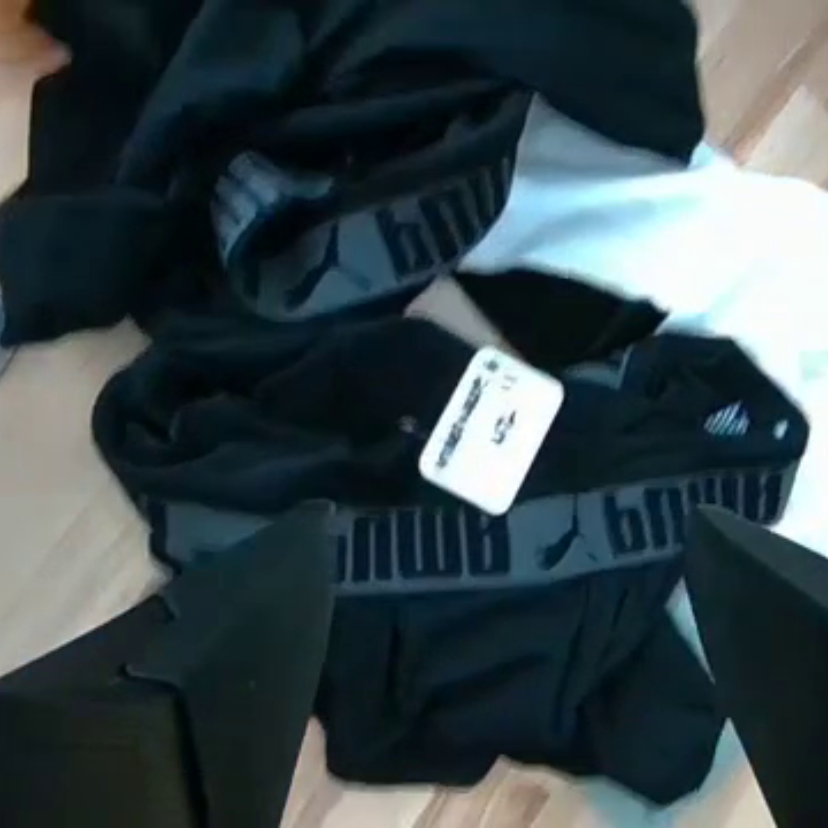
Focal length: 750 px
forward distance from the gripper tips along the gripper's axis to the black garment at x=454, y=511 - 14 cm
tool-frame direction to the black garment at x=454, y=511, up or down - down
